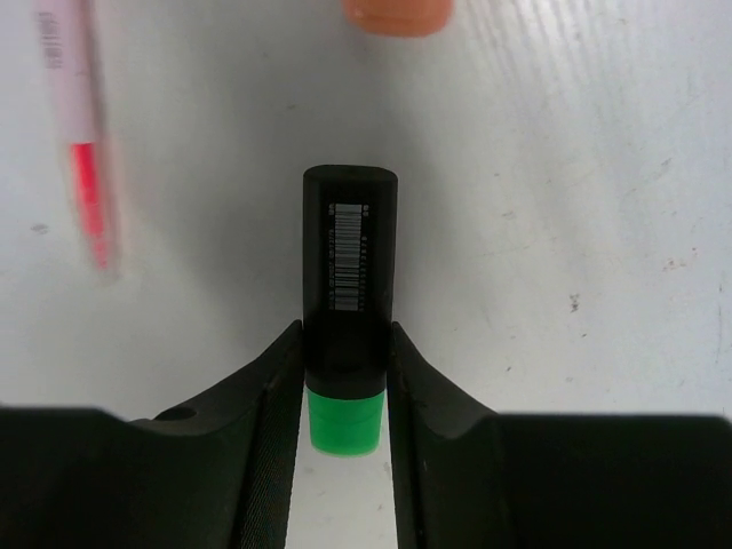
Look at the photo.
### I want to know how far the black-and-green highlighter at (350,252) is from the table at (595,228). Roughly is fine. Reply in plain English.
It's about 7 centimetres.

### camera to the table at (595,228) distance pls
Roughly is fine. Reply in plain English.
The depth is 13 centimetres.

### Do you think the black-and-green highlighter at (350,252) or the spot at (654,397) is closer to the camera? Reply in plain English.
Should be the black-and-green highlighter at (350,252).

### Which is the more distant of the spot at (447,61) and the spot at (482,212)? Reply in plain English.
The spot at (482,212), by depth.

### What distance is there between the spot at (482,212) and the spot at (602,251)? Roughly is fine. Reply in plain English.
About 4 centimetres apart.

